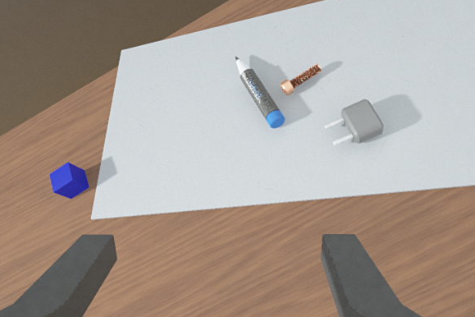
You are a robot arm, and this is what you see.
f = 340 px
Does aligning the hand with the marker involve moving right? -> yep
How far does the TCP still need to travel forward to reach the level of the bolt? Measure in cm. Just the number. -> 26.9
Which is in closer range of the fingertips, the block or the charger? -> charger
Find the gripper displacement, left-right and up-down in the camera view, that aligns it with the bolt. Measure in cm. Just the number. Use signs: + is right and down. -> (+6.1, -2.0)
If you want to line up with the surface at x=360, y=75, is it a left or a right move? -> right
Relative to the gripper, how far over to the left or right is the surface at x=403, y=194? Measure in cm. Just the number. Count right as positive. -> +14.1
